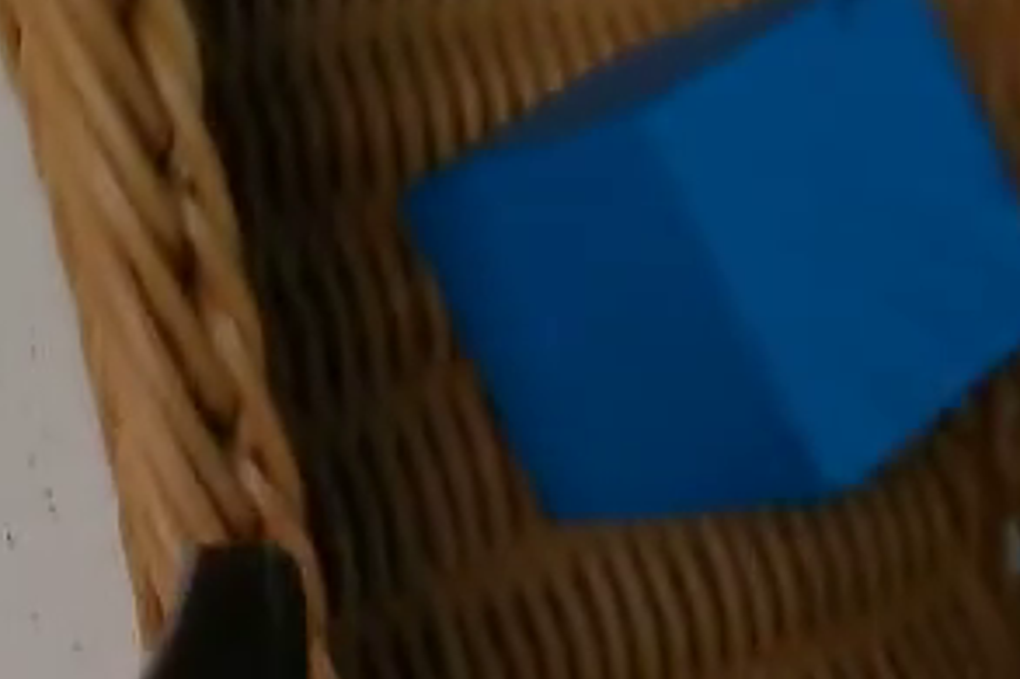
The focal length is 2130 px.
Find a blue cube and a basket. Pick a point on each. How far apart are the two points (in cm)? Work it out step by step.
Blue cube: pixel (729, 238), depth ~ 23.6 cm
Basket: pixel (127, 106), depth ~ 19.6 cm
Difference in the image plane ~ 6.7 cm
Depth difference = 23.6 - 19.6 = 4.0 cm
Total distance = sqrt(difference in the image plane**2 + depth difference**2) = sqrt(6.7**2 + 4.0**2) = 7.8 cm
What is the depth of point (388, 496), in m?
0.269
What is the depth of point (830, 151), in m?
0.246
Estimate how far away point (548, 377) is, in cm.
26.2
